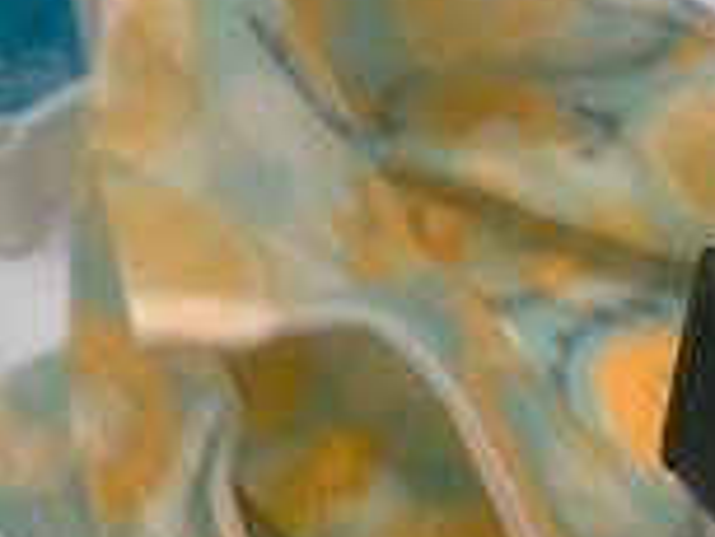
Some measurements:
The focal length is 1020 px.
- the point at 366,119 z distance from camera: 26.1 centimeters
- the cloth at 380,403 depth value: 21.7 centimeters
- camera depth of the point at 343,511: 20.4 centimeters
